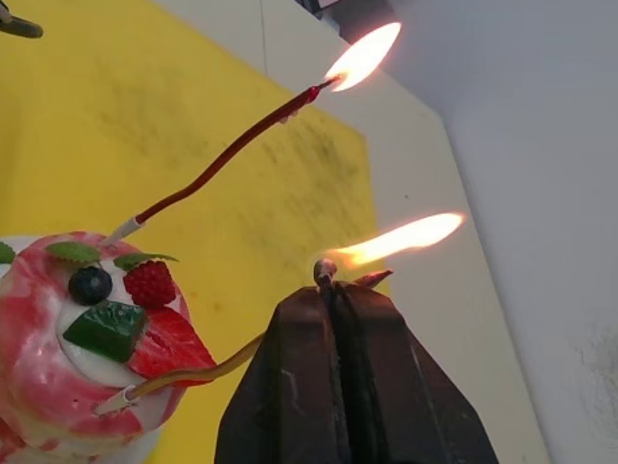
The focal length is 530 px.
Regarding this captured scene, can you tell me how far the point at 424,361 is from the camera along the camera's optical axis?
74mm

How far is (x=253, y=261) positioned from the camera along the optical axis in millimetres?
370

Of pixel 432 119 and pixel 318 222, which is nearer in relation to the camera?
pixel 318 222

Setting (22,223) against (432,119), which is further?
(432,119)

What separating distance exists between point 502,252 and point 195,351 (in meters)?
0.62

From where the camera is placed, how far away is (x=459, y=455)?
0.06 metres

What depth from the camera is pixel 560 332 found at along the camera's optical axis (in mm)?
645

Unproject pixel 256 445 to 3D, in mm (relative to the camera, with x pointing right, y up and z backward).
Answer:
(-6, -26, -63)

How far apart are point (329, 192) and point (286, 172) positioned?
0.05 metres

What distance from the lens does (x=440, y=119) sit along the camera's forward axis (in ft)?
2.93

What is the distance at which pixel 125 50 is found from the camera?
38.0 centimetres

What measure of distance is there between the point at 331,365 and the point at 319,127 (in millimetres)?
480

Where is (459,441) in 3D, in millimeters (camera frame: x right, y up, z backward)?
(18, -26, -64)

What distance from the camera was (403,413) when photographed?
0.06 meters

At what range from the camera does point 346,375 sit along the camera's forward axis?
0.08 metres

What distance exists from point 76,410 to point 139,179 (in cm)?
18.6

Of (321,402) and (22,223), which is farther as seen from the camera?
(22,223)

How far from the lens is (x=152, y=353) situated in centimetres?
18.6

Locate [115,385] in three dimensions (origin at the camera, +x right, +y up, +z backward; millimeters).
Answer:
(-68, -54, -178)

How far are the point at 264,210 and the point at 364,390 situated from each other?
1.123 ft

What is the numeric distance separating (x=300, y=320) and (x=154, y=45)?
38.6 cm

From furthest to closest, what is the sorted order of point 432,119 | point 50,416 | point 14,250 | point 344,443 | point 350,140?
point 432,119, point 350,140, point 14,250, point 50,416, point 344,443

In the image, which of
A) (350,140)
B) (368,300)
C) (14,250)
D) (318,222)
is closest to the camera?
(368,300)
